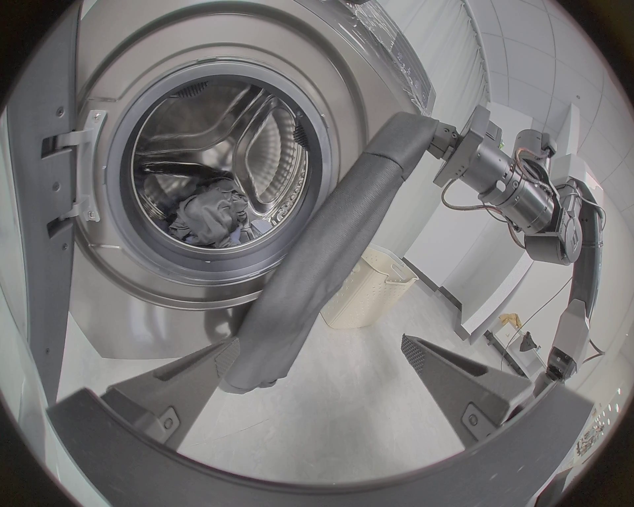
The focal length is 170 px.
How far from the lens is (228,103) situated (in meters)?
0.308

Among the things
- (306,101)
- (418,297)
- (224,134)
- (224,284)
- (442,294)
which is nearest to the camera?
(306,101)

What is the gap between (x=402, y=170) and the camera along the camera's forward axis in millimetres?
161

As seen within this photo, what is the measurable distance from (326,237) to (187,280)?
0.771 ft

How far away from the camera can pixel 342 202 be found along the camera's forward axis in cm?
17.6

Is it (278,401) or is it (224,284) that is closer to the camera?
(224,284)

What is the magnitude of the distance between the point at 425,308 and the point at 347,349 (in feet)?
3.883

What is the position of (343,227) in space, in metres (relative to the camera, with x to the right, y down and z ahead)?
(0.028, -0.026, 0.177)

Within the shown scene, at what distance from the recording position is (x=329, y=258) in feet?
0.609

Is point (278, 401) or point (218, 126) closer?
point (218, 126)

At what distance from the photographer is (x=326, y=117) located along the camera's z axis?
0.205 meters

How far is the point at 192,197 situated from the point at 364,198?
35.1cm

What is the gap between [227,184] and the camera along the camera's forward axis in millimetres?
380

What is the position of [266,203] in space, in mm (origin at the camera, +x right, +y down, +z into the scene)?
(-172, -166, 561)

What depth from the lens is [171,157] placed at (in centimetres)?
31.6

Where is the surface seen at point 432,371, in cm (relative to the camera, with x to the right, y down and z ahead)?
(5.6, 5.8, 6.3)

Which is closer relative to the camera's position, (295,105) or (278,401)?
(295,105)

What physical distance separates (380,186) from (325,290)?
0.140 metres

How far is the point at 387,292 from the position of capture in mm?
698

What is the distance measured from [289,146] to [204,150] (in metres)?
0.249

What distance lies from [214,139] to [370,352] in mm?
971

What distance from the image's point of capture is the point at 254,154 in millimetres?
428

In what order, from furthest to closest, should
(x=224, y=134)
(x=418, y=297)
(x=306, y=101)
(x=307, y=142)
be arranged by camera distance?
(x=418, y=297), (x=224, y=134), (x=307, y=142), (x=306, y=101)
